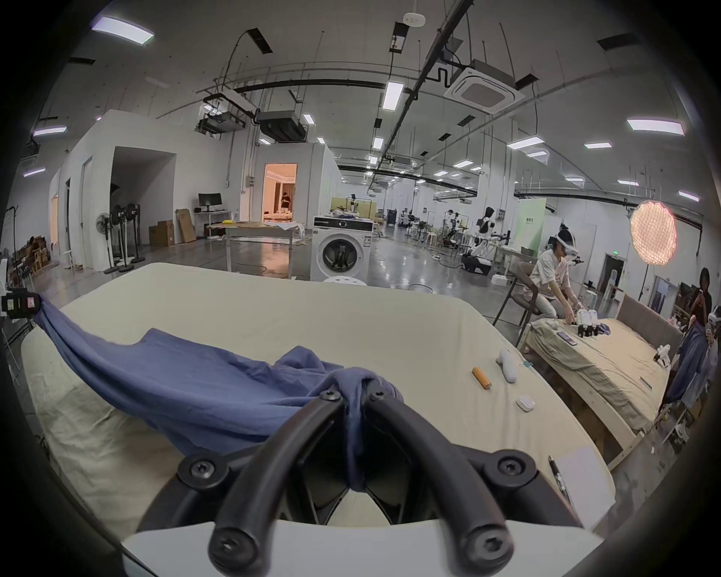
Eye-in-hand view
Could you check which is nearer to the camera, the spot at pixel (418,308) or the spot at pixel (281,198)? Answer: the spot at pixel (418,308)
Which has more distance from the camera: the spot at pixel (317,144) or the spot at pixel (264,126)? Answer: the spot at pixel (317,144)
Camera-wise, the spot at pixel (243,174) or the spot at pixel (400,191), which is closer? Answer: the spot at pixel (243,174)
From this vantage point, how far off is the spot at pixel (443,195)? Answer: about 7.37 m
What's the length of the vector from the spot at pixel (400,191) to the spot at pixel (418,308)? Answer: about 7.68 m
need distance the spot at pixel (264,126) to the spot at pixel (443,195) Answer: about 6.63 m
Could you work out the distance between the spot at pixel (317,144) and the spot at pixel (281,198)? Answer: about 2.26 m
